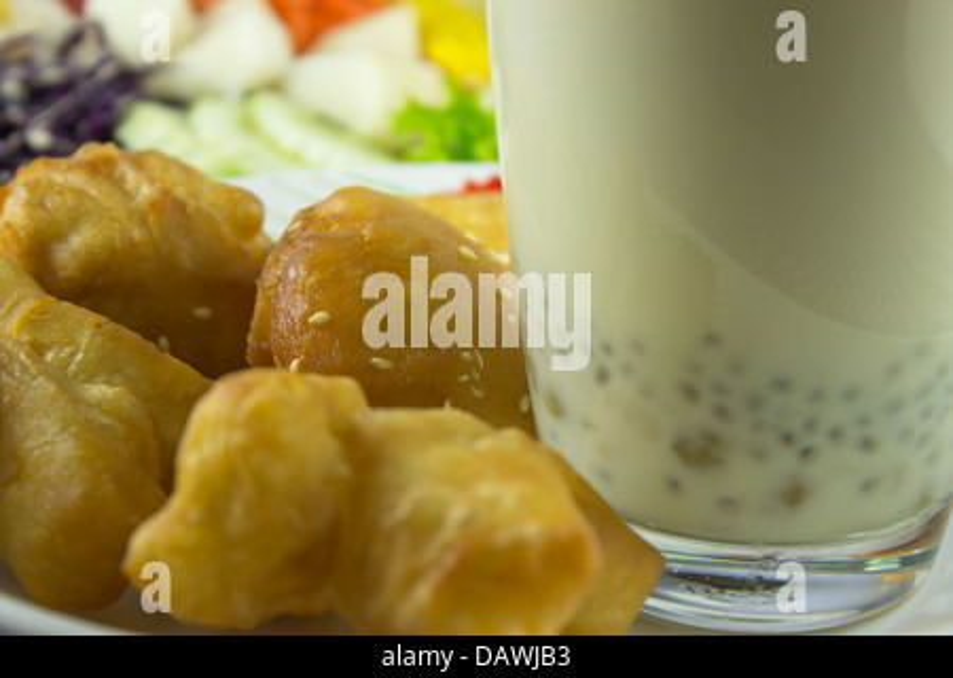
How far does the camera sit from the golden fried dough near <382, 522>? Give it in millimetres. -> approximately 301 mm
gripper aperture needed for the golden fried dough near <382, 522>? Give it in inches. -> approximately 1.3 in
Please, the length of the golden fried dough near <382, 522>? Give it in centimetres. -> approximately 7.2 cm
